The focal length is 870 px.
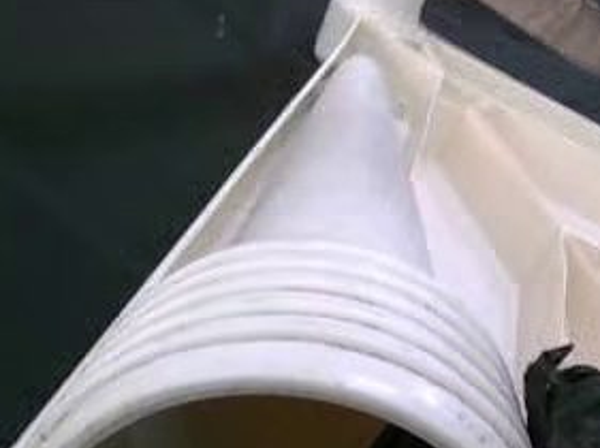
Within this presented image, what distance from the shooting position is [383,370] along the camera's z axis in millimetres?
70

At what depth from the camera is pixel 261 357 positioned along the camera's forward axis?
70 mm

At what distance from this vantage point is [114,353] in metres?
0.076

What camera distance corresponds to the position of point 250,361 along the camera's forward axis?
0.069m

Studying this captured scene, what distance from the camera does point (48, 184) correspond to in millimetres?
325

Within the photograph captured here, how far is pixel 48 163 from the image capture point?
33.7 cm

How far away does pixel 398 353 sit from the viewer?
2.83 inches

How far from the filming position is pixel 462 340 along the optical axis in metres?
0.081

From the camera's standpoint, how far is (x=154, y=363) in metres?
0.072
